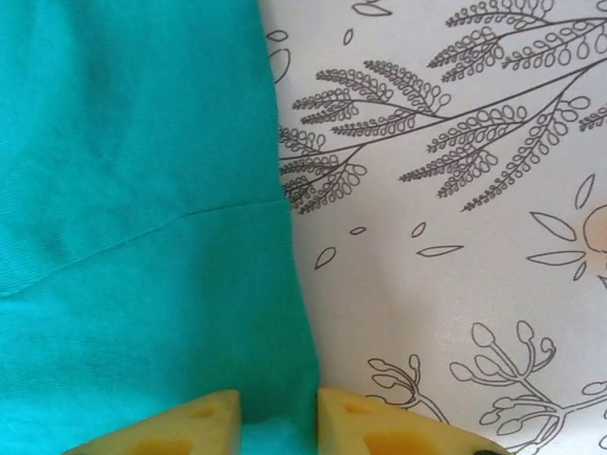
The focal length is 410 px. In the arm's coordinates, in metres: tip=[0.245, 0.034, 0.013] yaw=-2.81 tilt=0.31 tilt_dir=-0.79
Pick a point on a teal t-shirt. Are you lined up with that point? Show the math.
Teal t-shirt: at (116, 275)
Spot straight below the gripper: (279, 408)
Error right in the image ≈ -0.037 m
Error up in the image ≈ 0.031 m
Image right, in the arm's axes = (cos(yaw), sin(yaw)) = (cos(-2.81), sin(-2.81)) = (-0.946, -0.326)
Image up, in the arm's axes = (-sin(yaw), cos(yaw)) = (0.326, -0.946)
Move = error right * image right + error up * image up = -0.037 * (-0.946, -0.326) + 0.031 * (0.326, -0.946) = (0.045, -0.017) m
Target = tip + move = (0.245, 0.034) + (0.045, -0.017) = (0.290, 0.017) m
Distance to move = sqrt(0.045^2 + (-0.017)^2) = 0.048 m
Lined up (within 0.02 m)? 0.048 >= 0.02, so no
